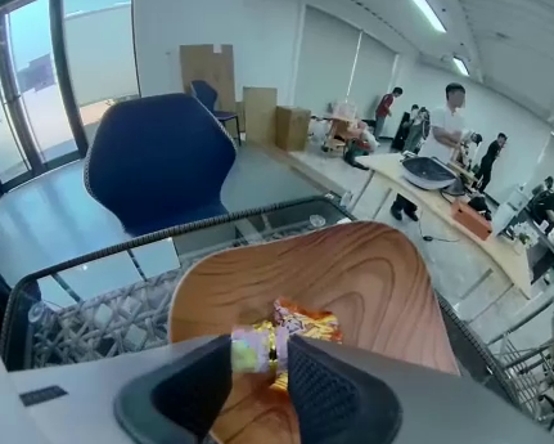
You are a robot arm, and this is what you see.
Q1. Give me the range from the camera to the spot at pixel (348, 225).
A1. 214 mm

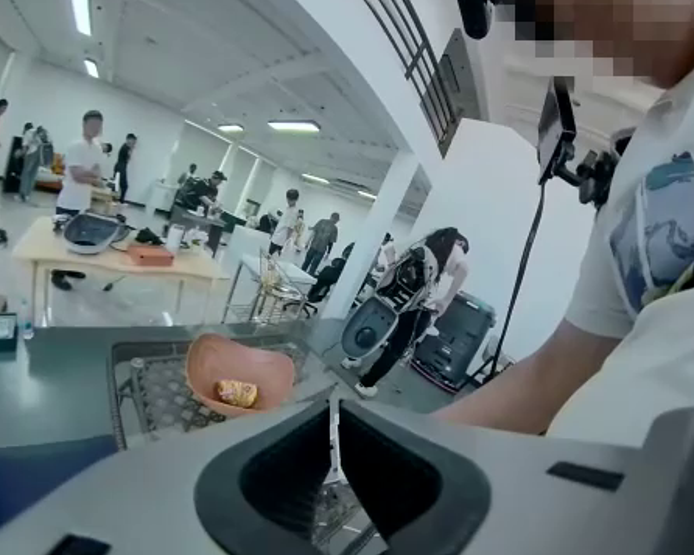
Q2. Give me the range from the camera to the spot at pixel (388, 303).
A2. 1607 mm

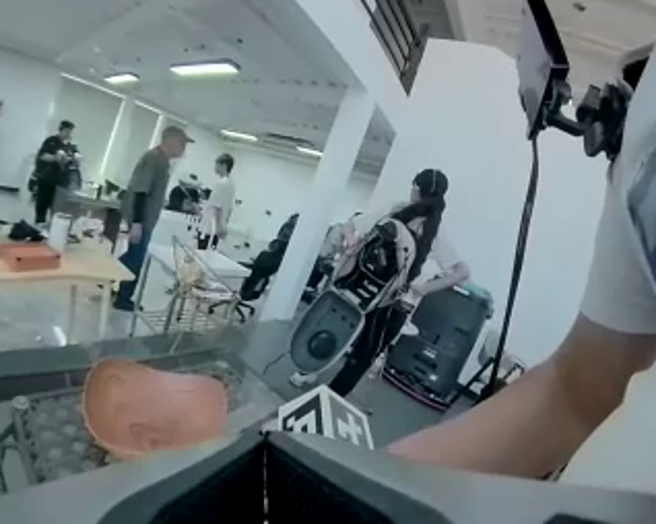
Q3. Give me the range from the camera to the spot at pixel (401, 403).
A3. 2493 mm

